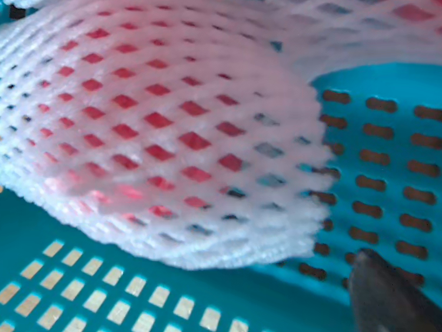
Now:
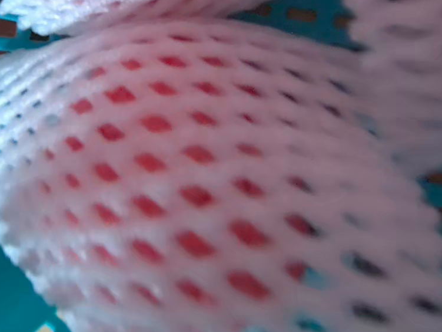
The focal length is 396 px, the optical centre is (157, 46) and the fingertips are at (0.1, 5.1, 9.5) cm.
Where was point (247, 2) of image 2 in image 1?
out of view
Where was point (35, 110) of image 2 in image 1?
[29, 58]
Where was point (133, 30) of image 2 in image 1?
out of view
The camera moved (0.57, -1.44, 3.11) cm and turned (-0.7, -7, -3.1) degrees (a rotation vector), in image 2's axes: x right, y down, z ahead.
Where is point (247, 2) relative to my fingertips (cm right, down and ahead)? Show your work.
Same point in image 1: out of view, so can't triangulate
Estimated depth ≈ 11.0 cm
Right of the camera = (x - centre x) × depth / focal length = (247 - 157) × 11.0 / 396 = 2.5 cm
Down from the camera = (y - centre y) × depth / focal length = (2 - 46) × 11.0 / 396 = -1.2 cm
From the fingertips = (right, down, depth) - fingertips = (2.5, -1.2, 11.0) - (0.1, 5.1, 9.5) = (2.4, -6.3, 1.5) cm
Between the fingers? no
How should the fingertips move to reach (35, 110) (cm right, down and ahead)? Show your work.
Same point in image 1: (29, 58)
Lens distortion: small
With the camera's turn undone = (29, 58) rotated by (0.7, 7, 3.1) degrees = (80, 47)
Shift in y = 47 - 110 = -63 px
Pixels from centre = 47 - 46 = 1 px
Depth = (focal length × move down - pixels from centre × move ahead) / shift = (396 × (-1.44) - 1 × 3.11) / (-63) = (-570.24 - 3.11) / (-63) = -573.35 / (-63) = 9.1 cm
Right of the camera = (x - centre x) × depth / focal length = (35 - 157) × 9.1 / 396 = -2.8 cm
Down from the camera = (y - centre y) × depth / focal length = (110 - 46) × 9.1 / 396 = 1.5 cm
From the fingertips = (right, down, depth) - fingertips = (-2.8, 1.5, 9.1) - (0.1, 5.1, 9.5) = (-2.9, -3.6, -0.4) cm
Between the fingers? no
